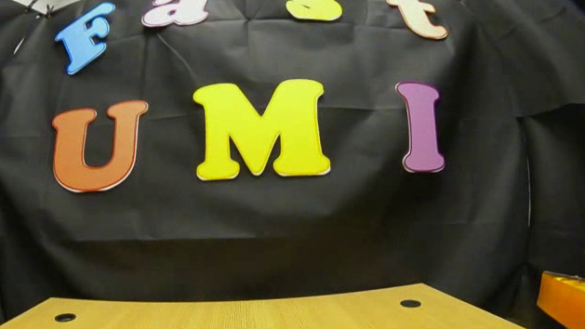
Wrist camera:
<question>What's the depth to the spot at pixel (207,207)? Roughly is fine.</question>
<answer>approx. 69 centimetres</answer>
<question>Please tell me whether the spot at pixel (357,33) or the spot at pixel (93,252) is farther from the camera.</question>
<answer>the spot at pixel (357,33)</answer>
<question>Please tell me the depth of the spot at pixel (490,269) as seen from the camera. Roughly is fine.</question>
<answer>approx. 69 centimetres</answer>
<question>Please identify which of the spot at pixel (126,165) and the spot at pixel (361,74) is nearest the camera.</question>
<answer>the spot at pixel (126,165)</answer>
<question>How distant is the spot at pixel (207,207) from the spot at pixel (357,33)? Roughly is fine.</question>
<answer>approx. 81 centimetres</answer>
